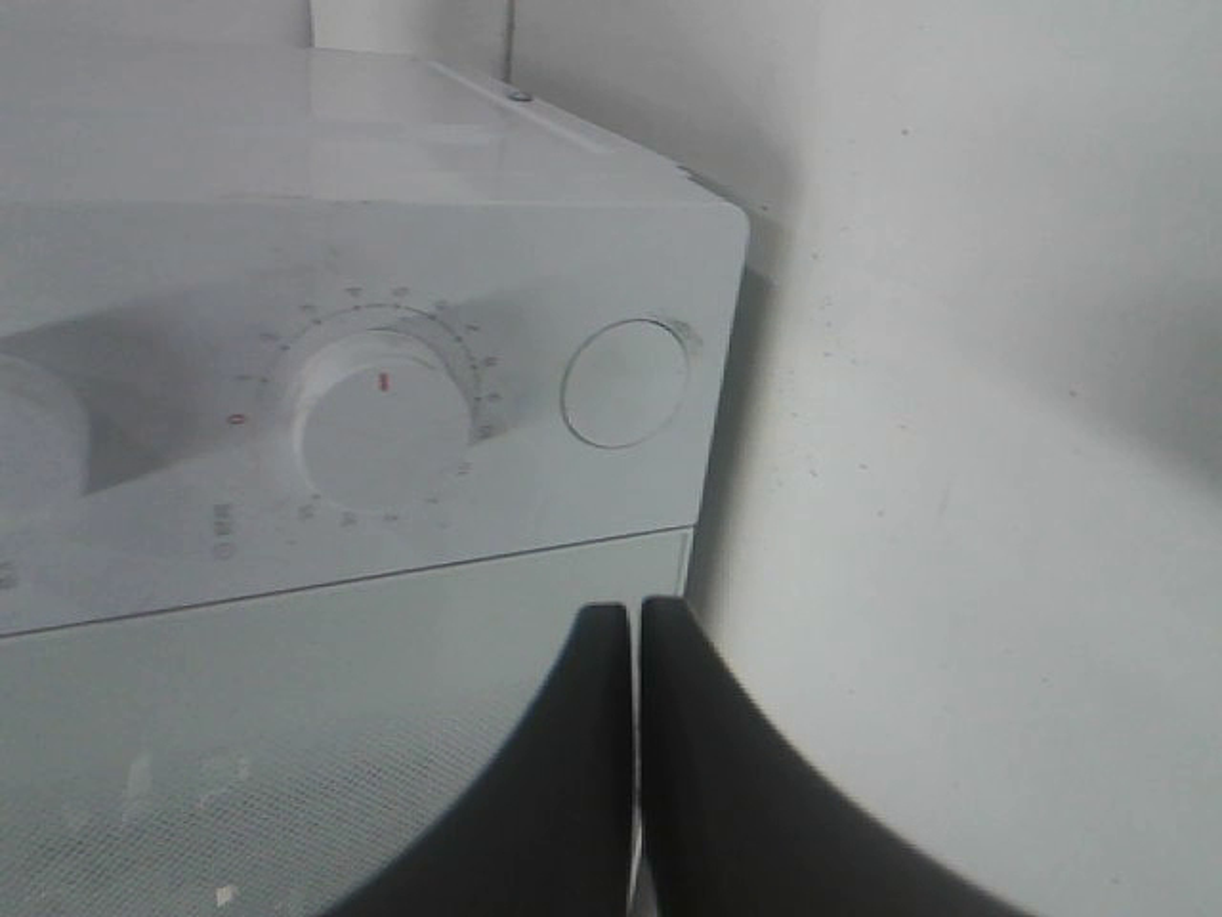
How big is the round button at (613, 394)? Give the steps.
True size ≈ 3.5 cm
Edges: (574, 433), (673, 335)
Apparent size = √((673 − 574)² + (433 − 335)²) = 139 px
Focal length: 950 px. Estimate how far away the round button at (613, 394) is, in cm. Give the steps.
Depth = focal length × true size ÷ apparent size = 950 × 3.5 ÷ 139 = 23.9 cm
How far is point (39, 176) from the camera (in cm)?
18.5
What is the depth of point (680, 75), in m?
0.304
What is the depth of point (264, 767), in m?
0.247
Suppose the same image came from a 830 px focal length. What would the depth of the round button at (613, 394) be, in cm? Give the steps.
Depth = focal length × true size ÷ apparent size = 830 × 3.5 ÷ 139 = 20.9 cm
